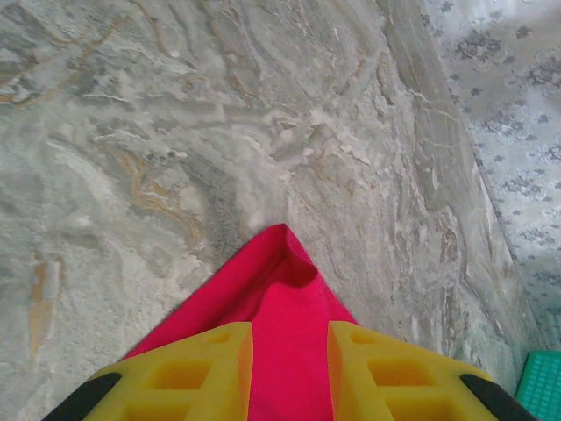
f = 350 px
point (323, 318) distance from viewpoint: 0.278 m
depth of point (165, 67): 0.212 m
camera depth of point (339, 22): 0.306 m
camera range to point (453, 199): 0.451 m
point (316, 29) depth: 0.290 m
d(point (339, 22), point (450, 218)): 0.281 m
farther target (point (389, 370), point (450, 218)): point (450, 218)
